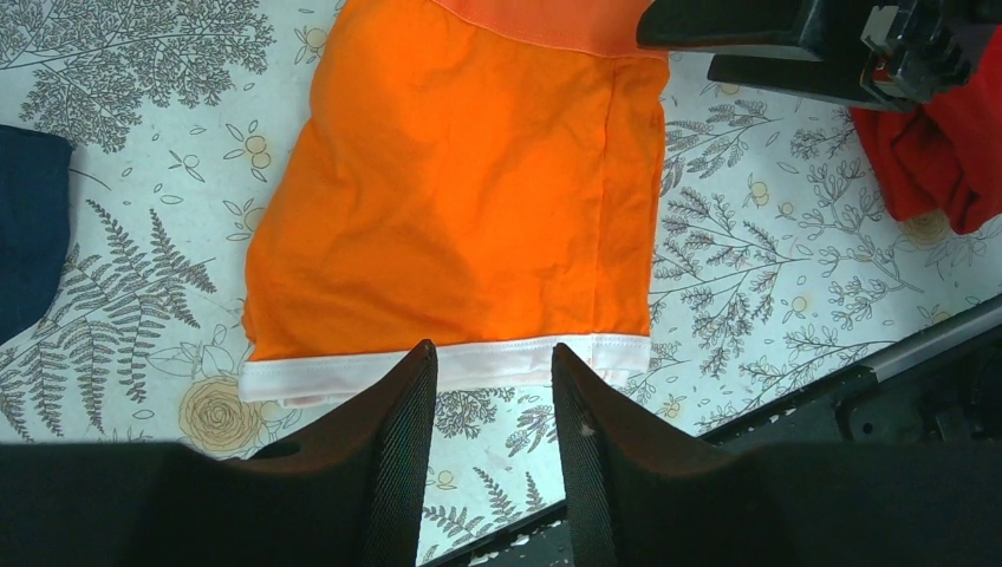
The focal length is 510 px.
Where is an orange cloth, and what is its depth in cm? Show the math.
Pixel: (457, 227)
Endpoints: (272, 201), (656, 201)
Size in the image = 656 - 272 = 384 px
True size ~ 18.5 cm
Distance from the camera = focal length * true size / size in the image = 510 * 18.5 / 384 = 24.6 cm
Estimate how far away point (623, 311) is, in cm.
25.5
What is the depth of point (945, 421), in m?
0.280
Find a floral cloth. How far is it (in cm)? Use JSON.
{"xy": [798, 282], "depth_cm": 28.8}
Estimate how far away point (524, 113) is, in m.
0.246
